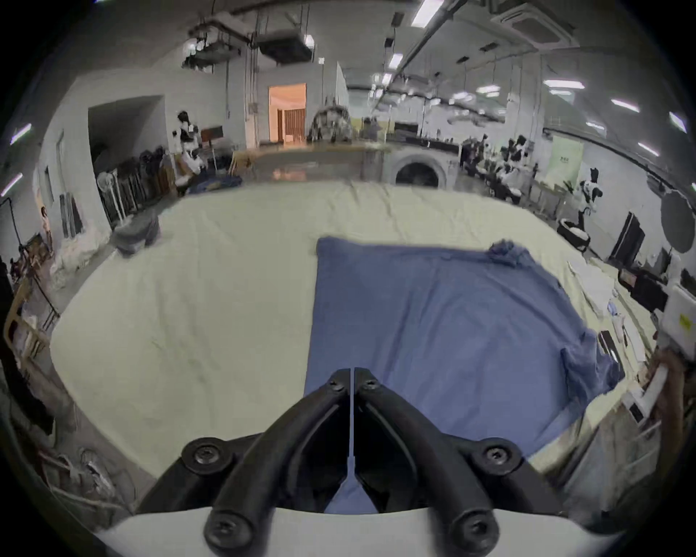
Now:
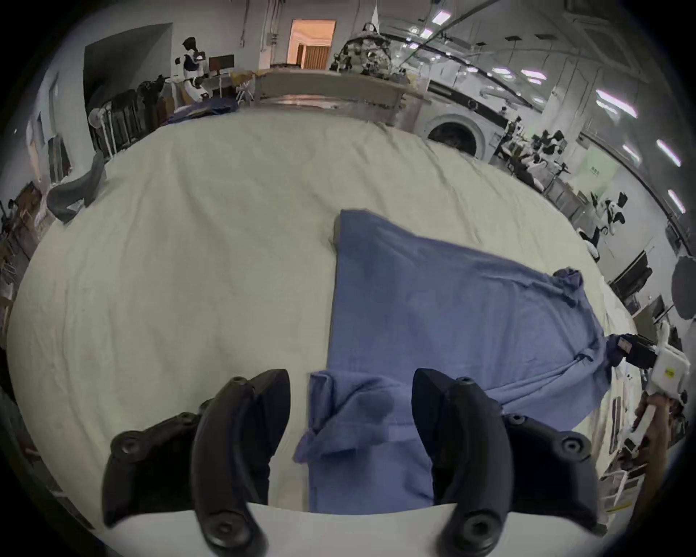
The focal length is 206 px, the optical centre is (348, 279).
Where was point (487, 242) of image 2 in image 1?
[417, 241]
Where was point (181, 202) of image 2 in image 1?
[227, 242]
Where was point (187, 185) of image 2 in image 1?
[227, 234]
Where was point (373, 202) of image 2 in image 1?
[338, 233]
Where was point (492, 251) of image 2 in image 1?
[421, 245]
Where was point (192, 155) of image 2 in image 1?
[222, 217]
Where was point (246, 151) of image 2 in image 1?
[259, 213]
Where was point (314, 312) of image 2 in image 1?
[307, 280]
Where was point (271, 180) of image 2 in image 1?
[278, 229]
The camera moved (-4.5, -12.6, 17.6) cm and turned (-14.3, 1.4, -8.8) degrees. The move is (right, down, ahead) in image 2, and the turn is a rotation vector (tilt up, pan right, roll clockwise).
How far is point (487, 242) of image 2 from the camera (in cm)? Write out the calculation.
Same point in image 1: (417, 241)
Lens distortion: too large to triangulate
Depth ≈ 28.8 cm
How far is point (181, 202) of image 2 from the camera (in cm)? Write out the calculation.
Same point in image 1: (227, 242)
Lens distortion: too large to triangulate
Depth ≈ 20.4 cm
